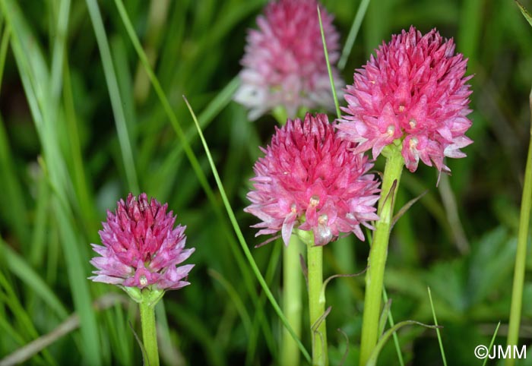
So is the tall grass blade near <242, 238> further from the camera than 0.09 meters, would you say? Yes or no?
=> Yes
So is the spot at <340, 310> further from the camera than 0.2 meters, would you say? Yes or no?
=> Yes
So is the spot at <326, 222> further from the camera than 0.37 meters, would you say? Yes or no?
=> No
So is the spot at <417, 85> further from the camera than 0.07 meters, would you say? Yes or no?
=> Yes
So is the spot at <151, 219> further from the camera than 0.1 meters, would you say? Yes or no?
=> Yes
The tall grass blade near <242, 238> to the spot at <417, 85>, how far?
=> About 0.040 meters.
